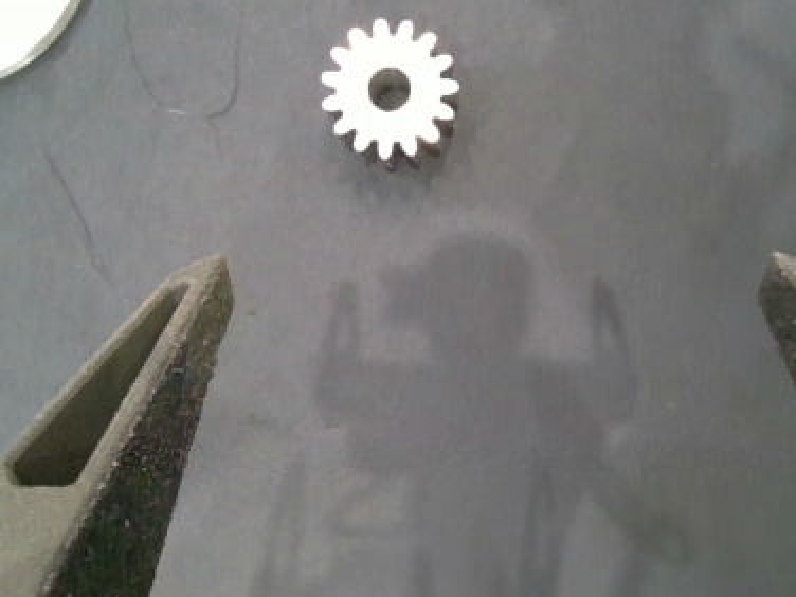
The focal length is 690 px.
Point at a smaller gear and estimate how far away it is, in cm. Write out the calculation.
Pixel: (392, 102)
Edges: (343, 47), (441, 134)
Size in pixels = sqrt((441 - 343)^2 + (134 - 47)^2) = 131 px
Real size ≈ 4.7 cm
Depth = focal length * real size / size in pixels = 690 * 4.7 / 131 = 24.8 cm
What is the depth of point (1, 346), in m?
0.295
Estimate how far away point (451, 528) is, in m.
0.294
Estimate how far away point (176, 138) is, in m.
0.284
